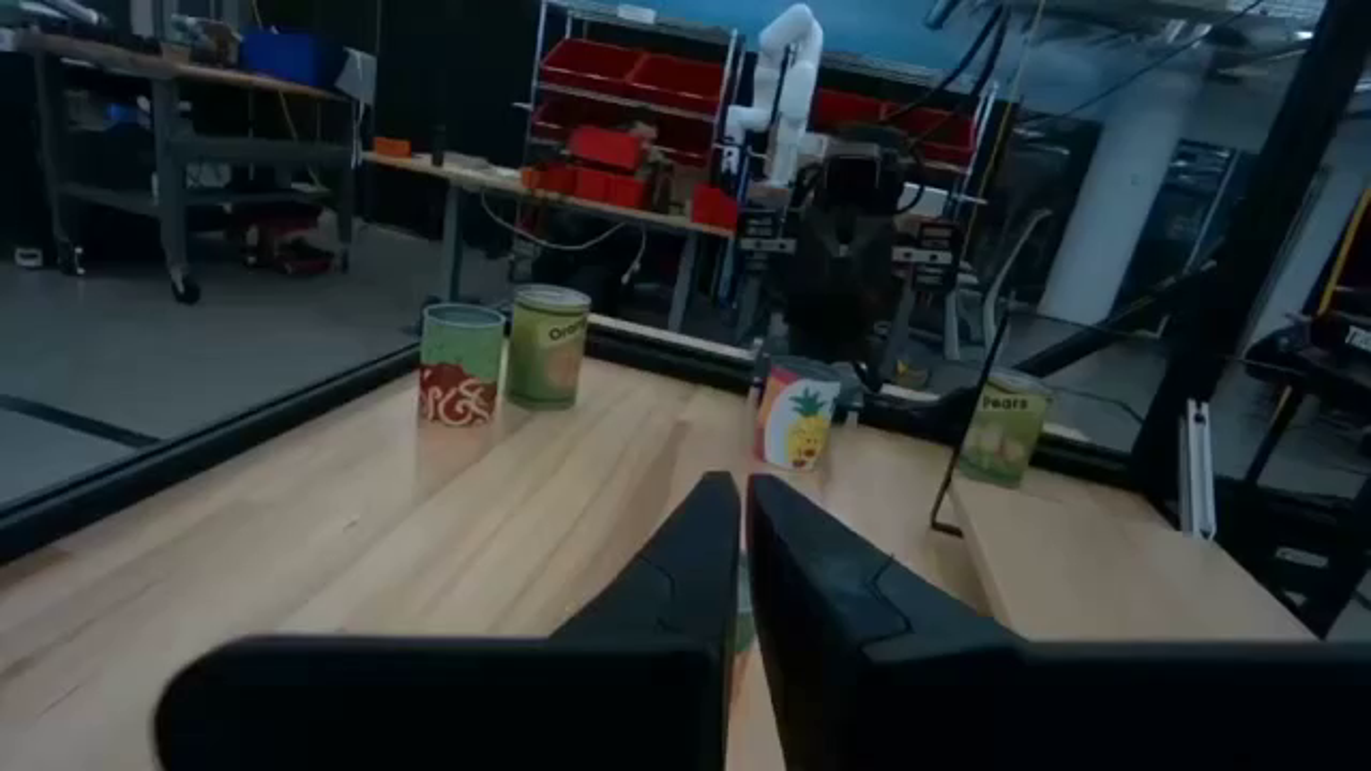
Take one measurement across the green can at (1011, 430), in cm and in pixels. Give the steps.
Physical size ≈ 6.3 cm
Endpoints: (972, 417), (1037, 440)
Apparent size = √((1037 − 972)² + (440 − 417)²) = 69 px
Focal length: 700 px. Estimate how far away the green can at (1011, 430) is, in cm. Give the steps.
Depth = focal length × physical size / apparent size = 700 × 6.3 / 69 = 63.9 cm
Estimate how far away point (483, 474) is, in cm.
49.5
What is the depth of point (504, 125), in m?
4.151
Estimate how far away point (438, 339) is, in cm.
54.4
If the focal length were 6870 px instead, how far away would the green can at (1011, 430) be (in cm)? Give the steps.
Depth = focal length × physical size / apparent size = 6870 × 6.3 / 69 = 627.3 cm
